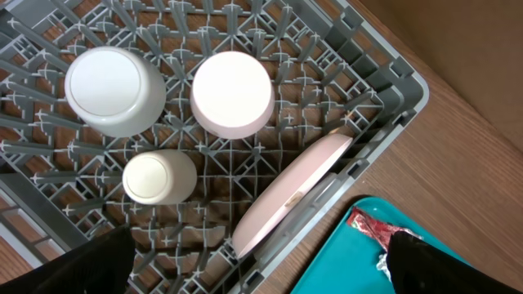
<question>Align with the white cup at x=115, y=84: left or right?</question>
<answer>Left</answer>
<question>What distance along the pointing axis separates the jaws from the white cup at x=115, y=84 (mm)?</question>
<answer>243 mm</answer>
